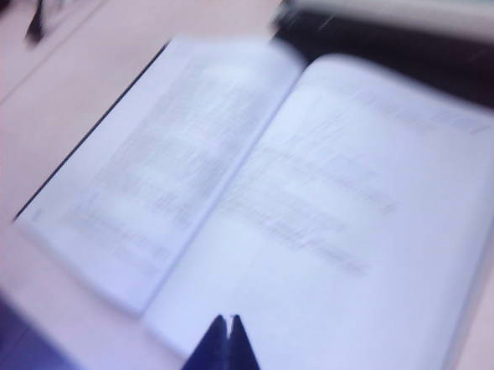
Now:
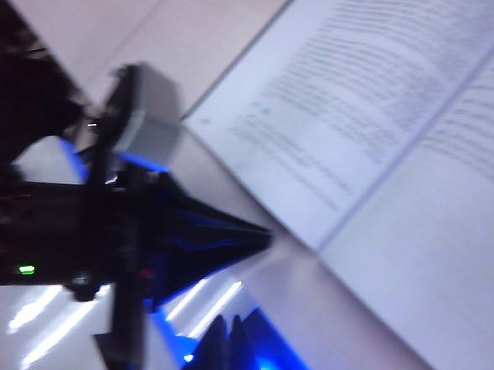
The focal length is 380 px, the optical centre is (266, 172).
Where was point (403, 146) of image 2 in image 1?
[203, 211]
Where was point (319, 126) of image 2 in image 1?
[138, 204]
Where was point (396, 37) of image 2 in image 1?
[193, 129]
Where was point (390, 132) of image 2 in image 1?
[193, 202]
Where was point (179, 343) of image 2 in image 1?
out of view
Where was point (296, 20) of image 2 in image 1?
[120, 116]
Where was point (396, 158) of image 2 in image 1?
[199, 221]
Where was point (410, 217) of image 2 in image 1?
[209, 265]
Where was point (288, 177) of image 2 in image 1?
[113, 251]
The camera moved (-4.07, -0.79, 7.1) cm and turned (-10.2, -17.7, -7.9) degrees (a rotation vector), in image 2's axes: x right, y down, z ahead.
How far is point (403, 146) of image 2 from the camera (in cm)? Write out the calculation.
Match in image 1: (203, 211)
Lens distortion: small
Without the rotation = (203, 211) rotated by (10.2, 17.7, 7.9) degrees = (321, 142)
Shift in x = 321 − 403 = -82 px
Pixels from centre = 321 − 266 = 55 px
Depth = (focal length × move right − pixels from centre × move ahead) ÷ shift = (380 × (-4.07) − 55 × 7.1) ÷ (-82) = (-1546.6 − 390.5) ÷ (-82) = -1937.1 ÷ (-82) = 23.6 cm
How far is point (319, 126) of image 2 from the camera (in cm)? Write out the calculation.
Match in image 1: (138, 204)
Lens distortion: small
Without the rotation = (138, 204) rotated by (10.2, 17.7, 7.9) degrees = (261, 127)
Shift in x = 261 − 319 = -58 px
Pixels from centre = 261 − 266 = -5 px
Depth = (focal length × move right − pixels from centre × move ahead) ÷ shift = (380 × (-4.07) − (-5) × 7.1) ÷ (-58) = (-1546.6 − (-35.5)) ÷ (-58) = -1511.1 ÷ (-58) = 26.1 cm
